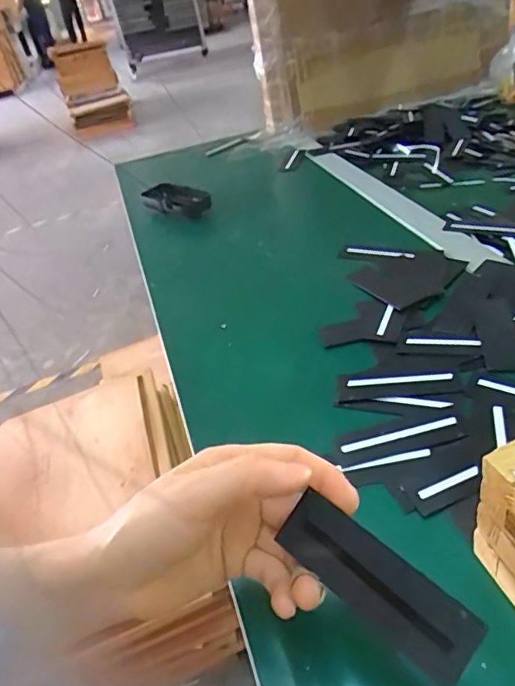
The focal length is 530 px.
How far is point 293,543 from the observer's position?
0.241m

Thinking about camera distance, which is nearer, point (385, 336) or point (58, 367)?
point (385, 336)

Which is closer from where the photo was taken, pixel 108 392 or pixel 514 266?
pixel 514 266

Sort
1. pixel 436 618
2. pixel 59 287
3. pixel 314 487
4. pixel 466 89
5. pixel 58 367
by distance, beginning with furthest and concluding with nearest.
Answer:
1. pixel 59 287
2. pixel 58 367
3. pixel 466 89
4. pixel 314 487
5. pixel 436 618

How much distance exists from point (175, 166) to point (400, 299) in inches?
26.91

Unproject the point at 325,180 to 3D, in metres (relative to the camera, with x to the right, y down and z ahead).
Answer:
(0.108, -0.256, 0.841)

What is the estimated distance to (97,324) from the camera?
219.2cm

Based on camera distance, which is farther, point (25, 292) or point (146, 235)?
point (25, 292)

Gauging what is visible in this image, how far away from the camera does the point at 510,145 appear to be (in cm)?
78.0

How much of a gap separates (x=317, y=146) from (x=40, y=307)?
5.235ft

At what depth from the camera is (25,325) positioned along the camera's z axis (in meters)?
2.157

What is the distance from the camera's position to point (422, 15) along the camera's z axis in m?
1.077

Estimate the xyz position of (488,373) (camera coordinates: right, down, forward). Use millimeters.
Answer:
(176, 23, 394)

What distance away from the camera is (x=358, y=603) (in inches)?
8.68

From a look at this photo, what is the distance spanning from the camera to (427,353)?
42.9 centimetres

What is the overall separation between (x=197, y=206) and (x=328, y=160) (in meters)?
0.243

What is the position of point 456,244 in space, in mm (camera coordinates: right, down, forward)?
(216, -107, 567)

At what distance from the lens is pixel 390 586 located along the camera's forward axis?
0.218 meters

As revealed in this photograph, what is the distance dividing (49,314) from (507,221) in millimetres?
1945

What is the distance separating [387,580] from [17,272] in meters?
2.414

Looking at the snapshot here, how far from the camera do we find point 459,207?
0.642m

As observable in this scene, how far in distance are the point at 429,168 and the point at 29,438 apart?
0.888 metres

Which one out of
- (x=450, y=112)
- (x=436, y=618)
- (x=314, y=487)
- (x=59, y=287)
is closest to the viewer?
(x=436, y=618)
